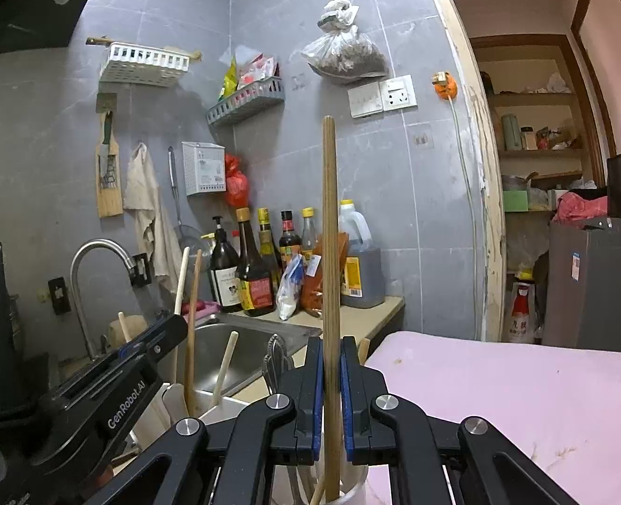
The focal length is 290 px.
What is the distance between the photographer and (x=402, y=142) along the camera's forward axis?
2.045 feet

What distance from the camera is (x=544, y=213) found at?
134.8 cm

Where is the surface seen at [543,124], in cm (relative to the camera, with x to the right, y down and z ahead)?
(147.0, -86.6, 127.5)

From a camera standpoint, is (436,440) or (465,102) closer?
(436,440)

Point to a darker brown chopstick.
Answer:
(328, 220)

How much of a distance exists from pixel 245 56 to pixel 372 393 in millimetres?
1110

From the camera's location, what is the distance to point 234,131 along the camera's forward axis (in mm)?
931

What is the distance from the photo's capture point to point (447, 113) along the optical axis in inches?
21.67

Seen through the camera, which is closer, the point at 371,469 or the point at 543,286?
the point at 371,469

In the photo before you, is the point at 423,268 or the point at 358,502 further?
the point at 423,268

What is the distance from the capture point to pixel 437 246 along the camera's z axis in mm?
625

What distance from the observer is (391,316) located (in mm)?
611

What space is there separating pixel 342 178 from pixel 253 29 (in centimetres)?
69.7

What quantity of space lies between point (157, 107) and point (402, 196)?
2.412 feet

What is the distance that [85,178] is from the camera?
0.54 metres

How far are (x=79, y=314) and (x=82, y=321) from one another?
0.61 inches

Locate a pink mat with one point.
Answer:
(542, 409)

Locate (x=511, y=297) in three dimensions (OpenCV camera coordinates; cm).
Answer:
(113.4, 24.0, 134.3)

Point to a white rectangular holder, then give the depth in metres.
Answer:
(219,411), 0.176 metres

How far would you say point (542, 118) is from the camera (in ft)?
4.17
